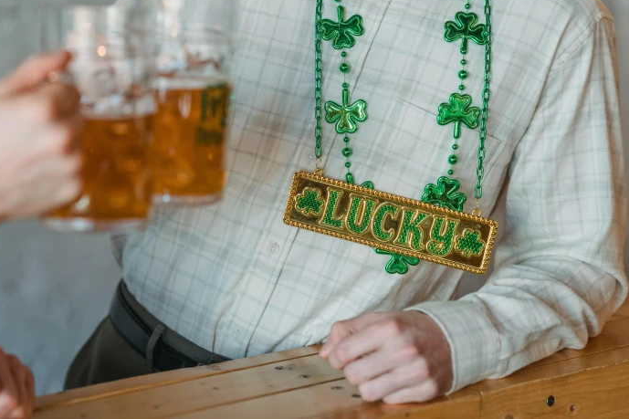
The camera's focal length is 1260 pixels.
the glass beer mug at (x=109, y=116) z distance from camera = 0.94 meters
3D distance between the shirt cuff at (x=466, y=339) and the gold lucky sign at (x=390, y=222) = 0.17 meters
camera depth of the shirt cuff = 1.24 meters
